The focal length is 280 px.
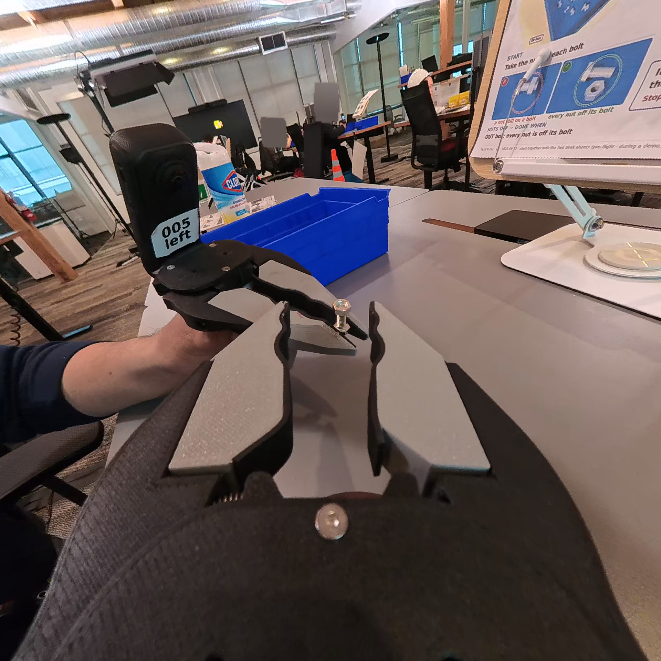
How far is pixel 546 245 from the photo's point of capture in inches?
15.00

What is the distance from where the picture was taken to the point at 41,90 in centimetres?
471.1

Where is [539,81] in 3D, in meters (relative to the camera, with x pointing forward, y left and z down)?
(0.264, -0.199, -0.237)

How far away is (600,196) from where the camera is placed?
1.991 meters

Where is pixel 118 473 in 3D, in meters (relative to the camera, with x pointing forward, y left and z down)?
(0.060, 0.046, 0.031)

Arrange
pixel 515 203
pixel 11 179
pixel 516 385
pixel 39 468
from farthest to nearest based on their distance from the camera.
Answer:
pixel 11 179
pixel 515 203
pixel 39 468
pixel 516 385

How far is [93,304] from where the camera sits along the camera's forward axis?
311.5cm

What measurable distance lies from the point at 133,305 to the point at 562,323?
3.364 metres

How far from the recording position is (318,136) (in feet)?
6.723

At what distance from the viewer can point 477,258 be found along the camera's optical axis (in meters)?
0.409

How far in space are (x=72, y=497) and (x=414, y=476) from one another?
1.141 meters

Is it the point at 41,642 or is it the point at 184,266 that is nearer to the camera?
the point at 41,642

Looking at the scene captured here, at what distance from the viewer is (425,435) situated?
6.9 cm

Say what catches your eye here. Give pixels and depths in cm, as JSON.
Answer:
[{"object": "blue bin", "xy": [322, 243], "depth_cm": 40.4}, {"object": "bolt", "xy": [341, 314], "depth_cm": 16.3}, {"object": "grey table", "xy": [501, 357], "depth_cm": 25.7}]

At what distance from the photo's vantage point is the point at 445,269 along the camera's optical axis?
0.404 metres

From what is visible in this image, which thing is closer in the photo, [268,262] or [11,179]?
[268,262]

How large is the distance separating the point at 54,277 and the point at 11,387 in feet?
19.965

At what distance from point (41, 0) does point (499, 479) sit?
529.1 centimetres
